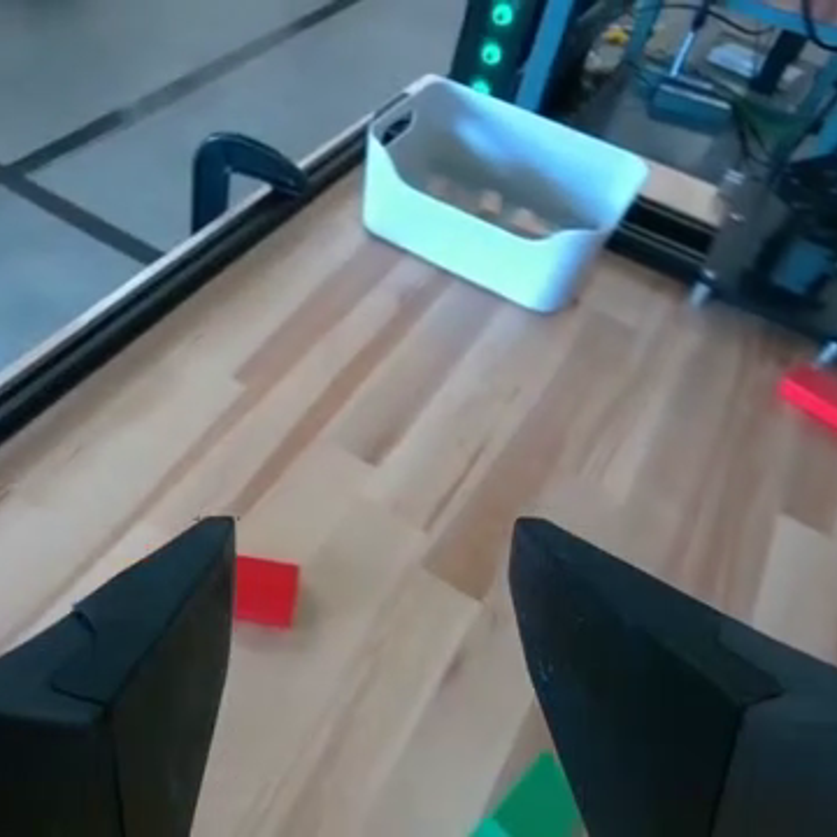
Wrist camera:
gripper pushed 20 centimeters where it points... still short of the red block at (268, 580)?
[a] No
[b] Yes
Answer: [b] Yes
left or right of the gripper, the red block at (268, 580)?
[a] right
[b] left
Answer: [b] left
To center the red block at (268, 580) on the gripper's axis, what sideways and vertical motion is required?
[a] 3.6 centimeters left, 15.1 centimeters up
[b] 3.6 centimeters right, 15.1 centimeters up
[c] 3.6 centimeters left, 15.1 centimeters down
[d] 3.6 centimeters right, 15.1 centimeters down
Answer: [c] 3.6 centimeters left, 15.1 centimeters down
